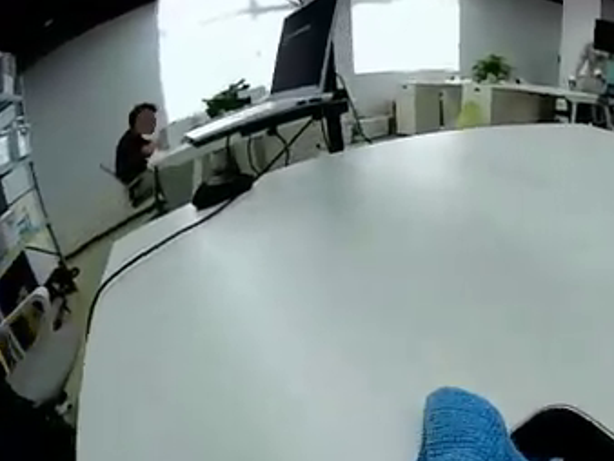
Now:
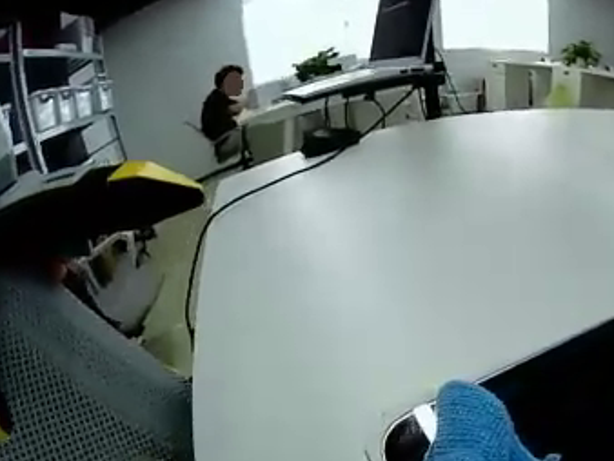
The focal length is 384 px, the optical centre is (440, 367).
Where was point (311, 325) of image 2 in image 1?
[187, 448]
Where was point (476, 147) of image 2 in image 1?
[377, 183]
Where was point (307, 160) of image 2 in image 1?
[199, 213]
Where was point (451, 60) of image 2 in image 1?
[360, 85]
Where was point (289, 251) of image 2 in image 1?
[167, 339]
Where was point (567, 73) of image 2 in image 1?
[478, 90]
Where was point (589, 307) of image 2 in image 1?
[513, 393]
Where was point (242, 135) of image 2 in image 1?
[155, 177]
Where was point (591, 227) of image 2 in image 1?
[508, 275]
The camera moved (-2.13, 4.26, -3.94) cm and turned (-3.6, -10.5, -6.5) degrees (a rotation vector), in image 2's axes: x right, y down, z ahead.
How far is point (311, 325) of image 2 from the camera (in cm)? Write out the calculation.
In image 1: (187, 448)
Lens distortion: too large to triangulate
Depth by eye: about 22.1 cm
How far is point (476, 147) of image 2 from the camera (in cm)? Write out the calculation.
In image 1: (377, 183)
Lens distortion: too large to triangulate
Depth by eye: about 45.6 cm
